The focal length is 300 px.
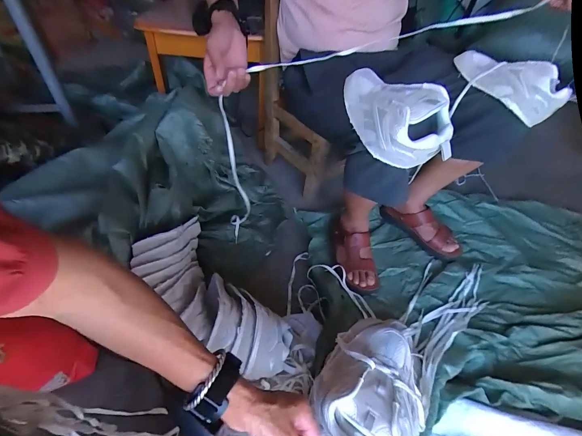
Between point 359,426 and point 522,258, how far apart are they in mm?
907

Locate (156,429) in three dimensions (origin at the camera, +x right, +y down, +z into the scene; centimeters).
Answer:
(-26.3, 41.3, 57.1)

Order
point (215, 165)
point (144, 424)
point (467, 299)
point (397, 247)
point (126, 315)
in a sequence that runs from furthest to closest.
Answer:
point (215, 165)
point (397, 247)
point (467, 299)
point (144, 424)
point (126, 315)

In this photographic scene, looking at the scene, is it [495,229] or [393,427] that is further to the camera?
[495,229]

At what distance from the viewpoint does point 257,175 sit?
1.271m

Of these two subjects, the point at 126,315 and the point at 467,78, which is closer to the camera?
the point at 126,315

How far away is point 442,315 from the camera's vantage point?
2.616 ft

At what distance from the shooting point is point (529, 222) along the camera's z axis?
1.172 meters

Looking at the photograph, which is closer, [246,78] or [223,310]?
[223,310]

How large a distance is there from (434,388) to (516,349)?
0.306 meters

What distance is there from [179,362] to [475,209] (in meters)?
1.249

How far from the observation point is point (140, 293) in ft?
0.941

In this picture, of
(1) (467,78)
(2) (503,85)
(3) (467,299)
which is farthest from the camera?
(3) (467,299)

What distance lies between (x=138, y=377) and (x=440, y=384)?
65.9cm

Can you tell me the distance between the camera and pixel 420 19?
0.942 metres

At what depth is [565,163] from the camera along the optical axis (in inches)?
53.54

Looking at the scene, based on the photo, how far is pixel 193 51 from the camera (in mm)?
2009

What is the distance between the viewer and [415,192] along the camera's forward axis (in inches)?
38.13

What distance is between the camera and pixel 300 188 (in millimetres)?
1244

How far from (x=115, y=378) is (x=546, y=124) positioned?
179.0 cm

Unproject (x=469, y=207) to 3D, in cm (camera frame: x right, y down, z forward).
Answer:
(70.1, -3.9, 119.8)

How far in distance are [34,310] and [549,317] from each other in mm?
1095

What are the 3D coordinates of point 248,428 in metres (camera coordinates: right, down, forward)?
(-0.044, 0.218, 0.306)
